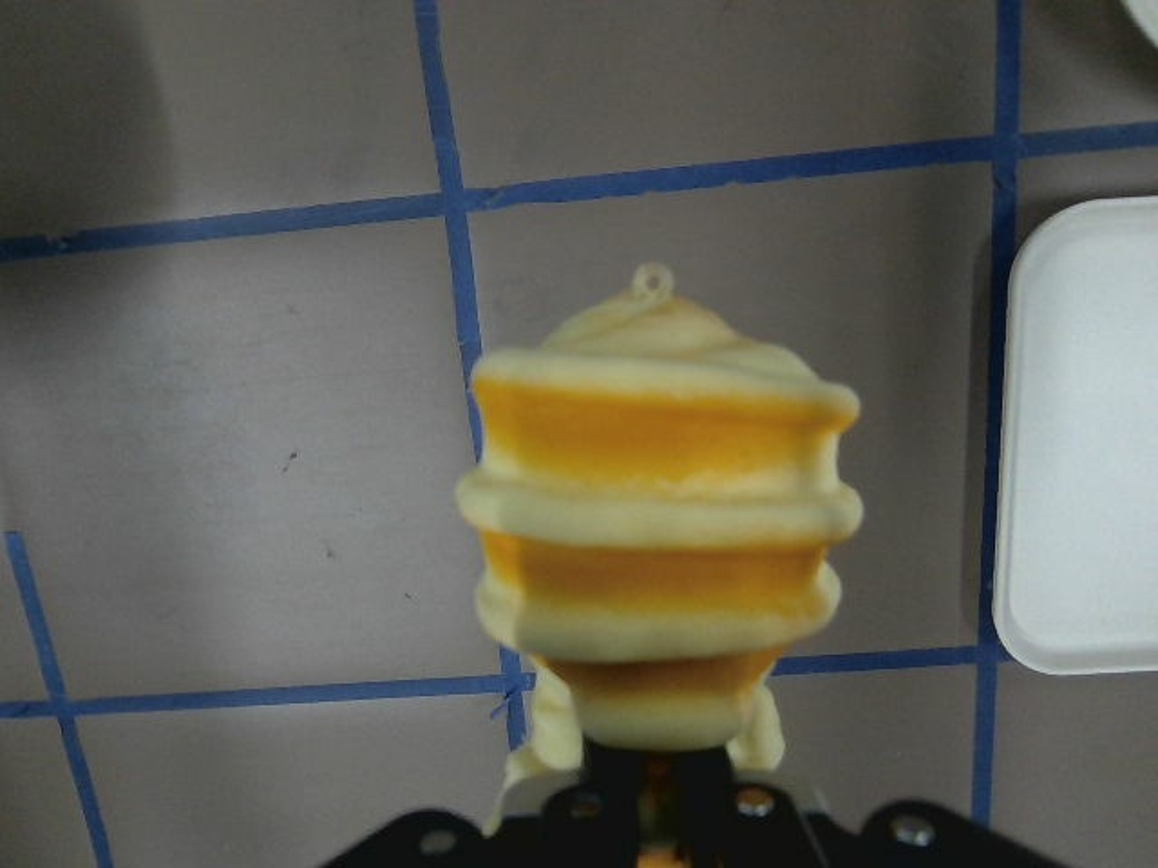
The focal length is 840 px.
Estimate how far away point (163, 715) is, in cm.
45.1
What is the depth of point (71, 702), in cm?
45.2
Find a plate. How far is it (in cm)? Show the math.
Position in the image: (1075, 577)
Edge pixels: (1075, 207), (1075, 671)
Size in the image = 671 - 207 = 464 px
Real size ≈ 22.2 cm
Distance = focal length · real size / size in the image = 840 · 22.2 / 464 = 40.2 cm
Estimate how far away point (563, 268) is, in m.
0.38
